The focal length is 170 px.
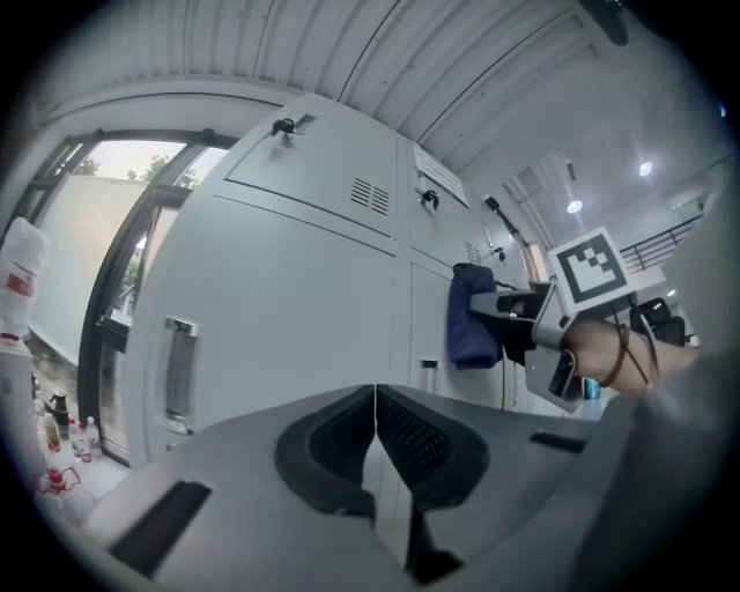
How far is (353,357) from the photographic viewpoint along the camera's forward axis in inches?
7.40

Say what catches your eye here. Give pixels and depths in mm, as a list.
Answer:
- cloth (472,331): 211 mm

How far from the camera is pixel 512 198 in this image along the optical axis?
10.777ft

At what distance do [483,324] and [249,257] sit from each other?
0.968 feet

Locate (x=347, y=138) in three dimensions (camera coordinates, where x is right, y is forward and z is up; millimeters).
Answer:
(-52, 295, 341)

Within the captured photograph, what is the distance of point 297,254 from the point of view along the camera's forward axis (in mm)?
188

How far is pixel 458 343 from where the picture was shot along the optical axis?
21.7cm

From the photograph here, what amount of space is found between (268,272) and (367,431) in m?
0.170

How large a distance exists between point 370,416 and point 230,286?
0.561 ft

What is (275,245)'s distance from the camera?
0.584 feet

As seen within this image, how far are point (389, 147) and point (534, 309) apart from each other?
46.4 cm

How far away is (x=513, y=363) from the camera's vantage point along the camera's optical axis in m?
0.363

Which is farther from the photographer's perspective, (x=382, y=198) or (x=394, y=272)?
(x=382, y=198)

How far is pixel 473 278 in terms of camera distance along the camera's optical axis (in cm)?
23.0

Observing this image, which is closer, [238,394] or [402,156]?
[238,394]

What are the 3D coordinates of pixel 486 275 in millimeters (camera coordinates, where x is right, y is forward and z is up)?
(164, 223, 30)

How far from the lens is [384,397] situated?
94 mm

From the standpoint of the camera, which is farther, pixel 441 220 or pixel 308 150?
pixel 441 220
